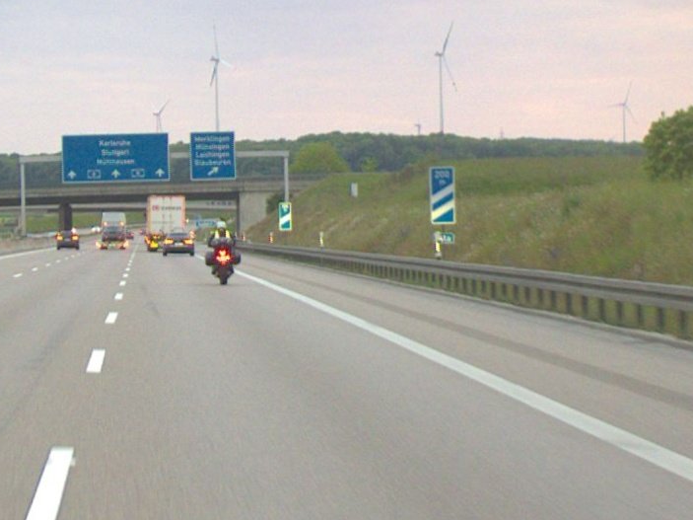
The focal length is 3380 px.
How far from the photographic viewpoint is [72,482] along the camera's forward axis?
1861cm

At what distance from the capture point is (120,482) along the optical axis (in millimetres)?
18746

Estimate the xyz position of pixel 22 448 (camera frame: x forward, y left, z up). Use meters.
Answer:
(21.48, 2.07, -1.19)

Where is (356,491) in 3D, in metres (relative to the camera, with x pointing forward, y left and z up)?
(18.46, -0.05, -1.26)

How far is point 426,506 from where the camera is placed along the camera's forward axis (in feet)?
57.4

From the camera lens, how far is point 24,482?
18.7 meters

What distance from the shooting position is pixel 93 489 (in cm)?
1846

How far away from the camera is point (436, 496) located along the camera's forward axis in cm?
1810

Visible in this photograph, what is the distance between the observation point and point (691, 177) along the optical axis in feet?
252

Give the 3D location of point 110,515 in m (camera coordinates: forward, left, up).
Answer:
(16.88, 1.18, -1.27)

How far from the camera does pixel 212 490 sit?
60.9 ft

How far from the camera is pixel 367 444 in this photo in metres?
22.3
